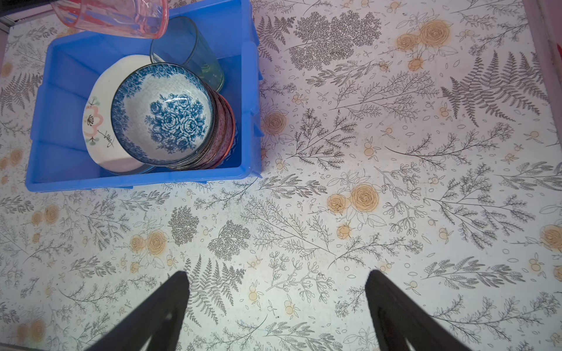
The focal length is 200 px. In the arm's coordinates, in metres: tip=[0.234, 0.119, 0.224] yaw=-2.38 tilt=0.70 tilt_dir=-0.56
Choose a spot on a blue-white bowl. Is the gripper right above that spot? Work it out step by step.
Blue-white bowl: pixel (161, 116)
Going straight down, the gripper lands at: (305, 235)
Gap right in the picture: about -0.185 m
Gap up in the picture: about 0.156 m
Picture right, in the arm's axes = (cos(yaw), sin(yaw)) = (cos(-2.38), sin(-2.38)) = (-0.724, -0.690)
Picture up, in the arm's axes = (-sin(yaw), cos(yaw)) = (0.690, -0.724)
Move = gap right * picture right + gap up * picture up = -0.185 * (-0.724, -0.690) + 0.156 * (0.690, -0.724) = (0.242, 0.015) m
Goal = tip + move = (0.234, 0.119) + (0.242, 0.015) = (0.476, 0.134) m
Length of the move = sqrt(0.242^2 + 0.015^2) = 0.242 m
Lined up (within 0.02 m)? 0.242 >= 0.02, so no
